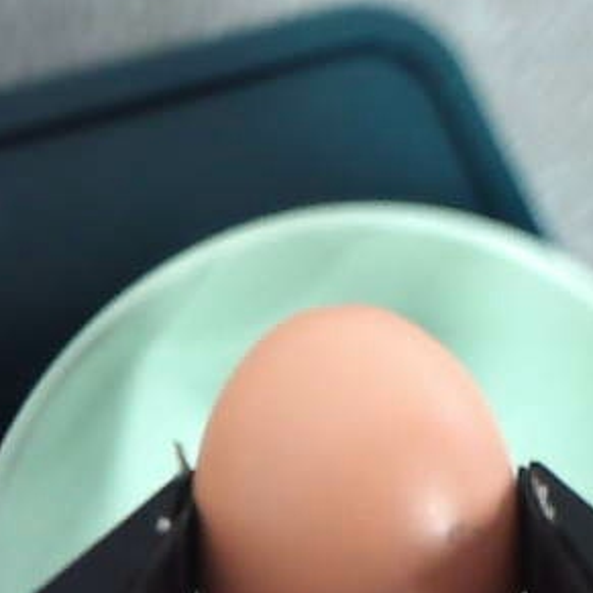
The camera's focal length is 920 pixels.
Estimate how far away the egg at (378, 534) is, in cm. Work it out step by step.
Real size ≈ 3.8 cm
Edge pixels: (201, 543), (516, 527)
Apparent size = sqrt((516 - 201)^2 + (543 - 527)^2) = 315 px
Distance from the camera = focal length * real size / apparent size = 920 * 3.8 / 315 = 11.1 cm
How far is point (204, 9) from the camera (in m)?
0.250
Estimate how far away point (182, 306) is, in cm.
16.9
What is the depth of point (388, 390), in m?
0.110
